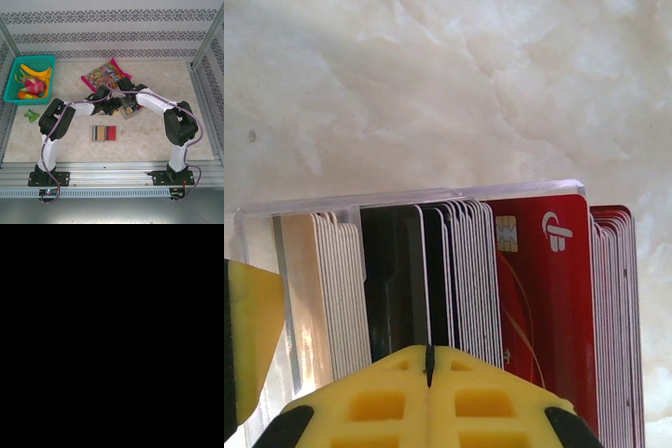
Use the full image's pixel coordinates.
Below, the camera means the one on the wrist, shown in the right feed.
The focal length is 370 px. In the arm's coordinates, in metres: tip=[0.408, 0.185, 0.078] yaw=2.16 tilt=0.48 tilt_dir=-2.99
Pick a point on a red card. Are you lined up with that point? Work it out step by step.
Red card: at (550, 298)
Where the gripper would land: (396, 306)
Error right in the image ≈ 0.030 m
Error up in the image ≈ 0.017 m
Image right, in the arm's axes = (cos(yaw), sin(yaw)) = (cos(2.16), sin(2.16)) = (-0.556, 0.831)
Image up, in the arm's axes = (-sin(yaw), cos(yaw)) = (-0.831, -0.556)
Move = error right × image right + error up × image up = 0.030 × (-0.556, 0.831) + 0.017 × (-0.831, -0.556) = (-0.031, 0.015) m
Goal = tip + move = (0.408, 0.185) + (-0.031, 0.015) = (0.377, 0.200) m
Distance to move = √((-0.031)² + 0.015²) = 0.034 m
Lined up (within 0.02 m)? 0.034 ≥ 0.02, so no
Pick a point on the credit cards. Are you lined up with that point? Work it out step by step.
Credit cards: at (456, 281)
Where the gripper would land: (396, 306)
Error right in the image ≈ 0.006 m
Error up in the image ≈ 0.022 m
Image right, in the arm's axes = (cos(yaw), sin(yaw)) = (cos(2.16), sin(2.16)) = (-0.556, 0.831)
Image up, in the arm's axes = (-sin(yaw), cos(yaw)) = (-0.831, -0.556)
Move = error right × image right + error up × image up = 0.006 × (-0.556, 0.831) + 0.022 × (-0.831, -0.556) = (-0.022, -0.007) m
Goal = tip + move = (0.408, 0.185) + (-0.022, -0.007) = (0.386, 0.178) m
Distance to move = √((-0.022)² + (-0.007)²) = 0.023 m
Lined up (within 0.02 m)? 0.023 ≥ 0.02, so no
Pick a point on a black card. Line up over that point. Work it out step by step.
Black card: at (392, 270)
Where the gripper would land: (396, 306)
Error right in the image ≈ -0.009 m
Error up in the image ≈ 0.024 m
Image right, in the arm's axes = (cos(yaw), sin(yaw)) = (cos(2.16), sin(2.16)) = (-0.556, 0.831)
Image up, in the arm's axes = (-sin(yaw), cos(yaw)) = (-0.831, -0.556)
Move = error right × image right + error up × image up = -0.009 × (-0.556, 0.831) + 0.024 × (-0.831, -0.556) = (-0.015, -0.021) m
Goal = tip + move = (0.408, 0.185) + (-0.015, -0.021) = (0.393, 0.164) m
Distance to move = √((-0.015)² + (-0.021)²) = 0.026 m
Lined up before the move (within 0.02 m)? 0.026 ≥ 0.02, so no
